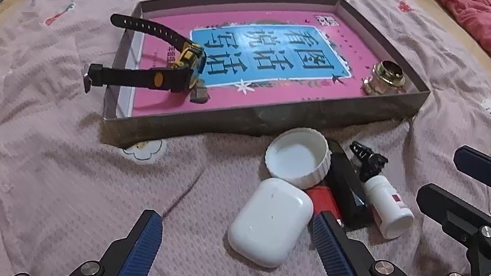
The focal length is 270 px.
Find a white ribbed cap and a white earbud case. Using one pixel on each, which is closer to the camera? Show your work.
White ribbed cap: pixel (297, 161), depth ≈ 19.7 cm
White earbud case: pixel (270, 223), depth ≈ 16.6 cm
Comparison: 16.6 < 19.7
Closer to the camera: white earbud case
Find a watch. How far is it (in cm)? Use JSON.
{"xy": [158, 73], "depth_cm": 20.4}
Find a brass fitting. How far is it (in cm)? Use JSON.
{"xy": [386, 79], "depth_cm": 22.7}
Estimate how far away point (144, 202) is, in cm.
17.6
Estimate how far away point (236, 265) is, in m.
0.16
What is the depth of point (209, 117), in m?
0.19
